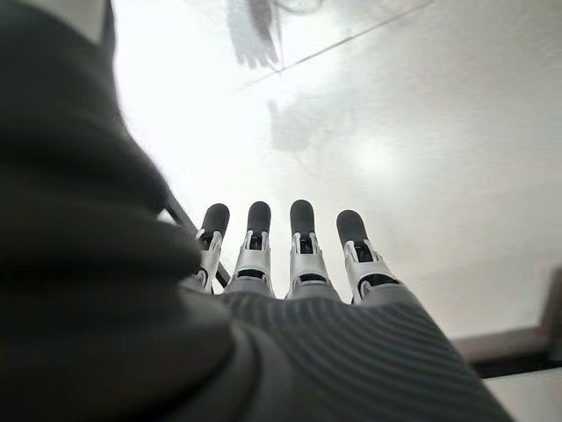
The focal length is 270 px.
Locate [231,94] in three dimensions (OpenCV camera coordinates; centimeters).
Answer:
(-4.3, -14.0, 39.2)

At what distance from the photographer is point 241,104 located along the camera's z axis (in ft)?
1.304

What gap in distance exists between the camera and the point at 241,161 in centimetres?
43.6

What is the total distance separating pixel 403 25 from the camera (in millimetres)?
344

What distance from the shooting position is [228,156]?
43.3 cm

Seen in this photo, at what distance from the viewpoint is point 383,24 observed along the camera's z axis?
345 millimetres

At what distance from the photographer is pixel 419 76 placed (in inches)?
14.59

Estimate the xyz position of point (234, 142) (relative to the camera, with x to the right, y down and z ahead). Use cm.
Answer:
(-4.1, -7.9, 42.3)

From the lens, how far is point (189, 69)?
0.378 meters

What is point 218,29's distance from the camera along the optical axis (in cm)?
35.5

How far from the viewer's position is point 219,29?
355mm

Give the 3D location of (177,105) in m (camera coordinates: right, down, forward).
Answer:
(-0.120, -0.126, 0.400)
